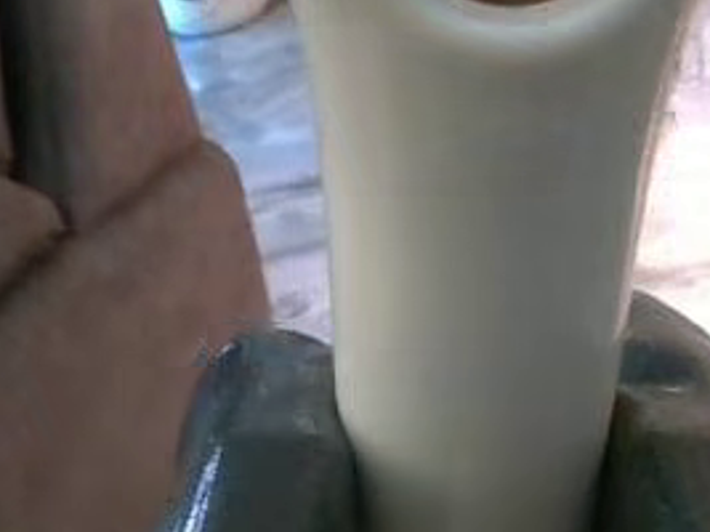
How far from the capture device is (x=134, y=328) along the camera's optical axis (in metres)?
0.95

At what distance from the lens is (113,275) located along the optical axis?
92.8cm

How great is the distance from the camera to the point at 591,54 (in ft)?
0.20

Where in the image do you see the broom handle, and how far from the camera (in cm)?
(485, 166), 6.3 cm

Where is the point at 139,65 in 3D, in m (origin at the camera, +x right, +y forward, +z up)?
(-0.186, 0.956, 0.173)

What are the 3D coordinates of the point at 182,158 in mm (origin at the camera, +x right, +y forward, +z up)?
(-159, 1011, 98)

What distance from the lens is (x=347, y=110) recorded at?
65mm

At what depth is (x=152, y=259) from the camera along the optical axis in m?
0.96

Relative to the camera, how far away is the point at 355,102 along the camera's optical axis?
2.52 inches

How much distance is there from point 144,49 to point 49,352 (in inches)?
10.91

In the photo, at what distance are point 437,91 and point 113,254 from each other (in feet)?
2.93

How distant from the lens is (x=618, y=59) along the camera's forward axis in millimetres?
61

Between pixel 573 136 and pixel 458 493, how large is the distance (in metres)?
0.03

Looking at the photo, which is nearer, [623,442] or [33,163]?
[623,442]

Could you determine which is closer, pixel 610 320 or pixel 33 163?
pixel 610 320

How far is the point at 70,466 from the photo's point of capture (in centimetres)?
90.5
